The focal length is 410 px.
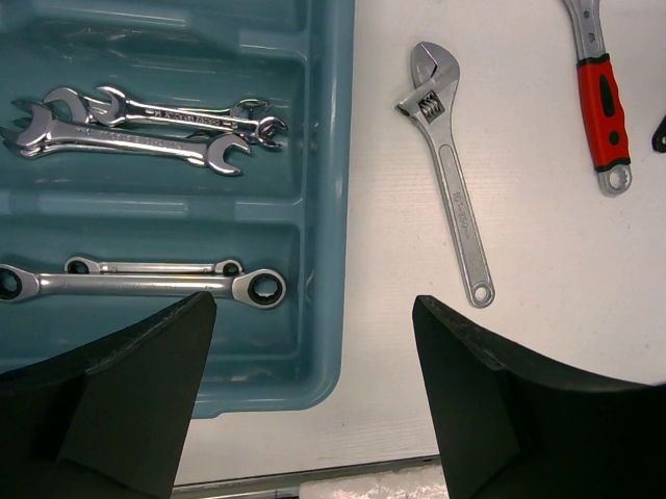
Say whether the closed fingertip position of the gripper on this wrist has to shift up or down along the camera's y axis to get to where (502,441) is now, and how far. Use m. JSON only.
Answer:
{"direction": "down", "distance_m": 0.018}

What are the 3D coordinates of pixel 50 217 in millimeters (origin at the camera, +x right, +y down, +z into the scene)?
(-187, -26, 270)

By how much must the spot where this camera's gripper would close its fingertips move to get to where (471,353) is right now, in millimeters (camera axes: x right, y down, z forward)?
(38, 5, -58)

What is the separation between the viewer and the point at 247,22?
326mm

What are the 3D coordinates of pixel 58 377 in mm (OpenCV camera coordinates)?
(-47, 21, 70)

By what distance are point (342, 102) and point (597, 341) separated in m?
0.360

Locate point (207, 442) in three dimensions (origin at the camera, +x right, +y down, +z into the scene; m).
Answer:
(-0.108, 0.166, 0.359)

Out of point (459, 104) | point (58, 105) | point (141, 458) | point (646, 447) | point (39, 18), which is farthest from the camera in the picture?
point (459, 104)

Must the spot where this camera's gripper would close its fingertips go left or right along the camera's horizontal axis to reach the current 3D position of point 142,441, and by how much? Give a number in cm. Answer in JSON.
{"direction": "left", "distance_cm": 3.8}

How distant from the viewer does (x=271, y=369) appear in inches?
11.43

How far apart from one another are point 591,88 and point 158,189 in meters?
0.399

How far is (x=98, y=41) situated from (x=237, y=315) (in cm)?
22.3

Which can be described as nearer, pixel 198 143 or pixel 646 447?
pixel 646 447

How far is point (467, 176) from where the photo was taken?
14.80 inches

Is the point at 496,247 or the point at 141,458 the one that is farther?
the point at 496,247

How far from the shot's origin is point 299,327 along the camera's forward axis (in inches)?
12.25

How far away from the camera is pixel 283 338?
1.112 feet

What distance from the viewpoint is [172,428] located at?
0.112m

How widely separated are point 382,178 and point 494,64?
5.89 inches

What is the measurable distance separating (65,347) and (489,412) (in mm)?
348

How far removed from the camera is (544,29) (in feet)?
1.230

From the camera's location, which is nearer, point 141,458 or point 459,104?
point 141,458

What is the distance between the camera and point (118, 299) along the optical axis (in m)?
0.330

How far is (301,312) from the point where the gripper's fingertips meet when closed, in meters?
0.162

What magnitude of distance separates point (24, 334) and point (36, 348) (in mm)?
15

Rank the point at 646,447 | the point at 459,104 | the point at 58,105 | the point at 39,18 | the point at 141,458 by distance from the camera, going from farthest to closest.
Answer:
1. the point at 459,104
2. the point at 58,105
3. the point at 39,18
4. the point at 141,458
5. the point at 646,447

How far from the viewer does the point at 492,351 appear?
3.52 inches
